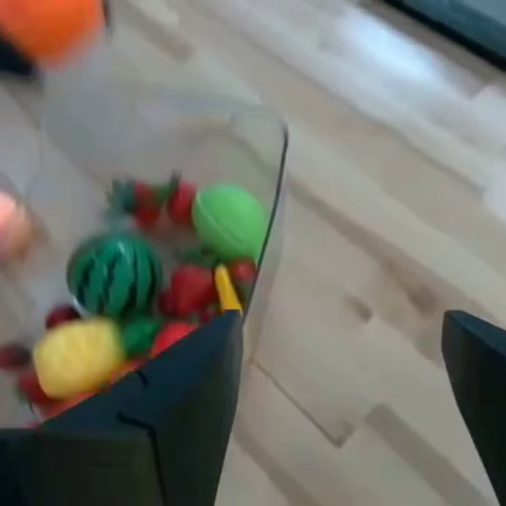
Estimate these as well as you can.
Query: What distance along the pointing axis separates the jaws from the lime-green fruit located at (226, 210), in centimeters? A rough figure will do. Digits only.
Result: 23
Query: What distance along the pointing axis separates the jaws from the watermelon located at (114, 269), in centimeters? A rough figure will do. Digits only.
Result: 18
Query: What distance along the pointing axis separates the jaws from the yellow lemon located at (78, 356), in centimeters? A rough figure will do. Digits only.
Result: 15
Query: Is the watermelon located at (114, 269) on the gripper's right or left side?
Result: left
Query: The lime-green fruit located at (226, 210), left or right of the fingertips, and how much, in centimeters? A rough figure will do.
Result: left 7
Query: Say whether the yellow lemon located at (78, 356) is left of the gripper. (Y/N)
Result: Y.
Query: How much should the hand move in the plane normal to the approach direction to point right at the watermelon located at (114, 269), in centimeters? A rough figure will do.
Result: left 14; down 6
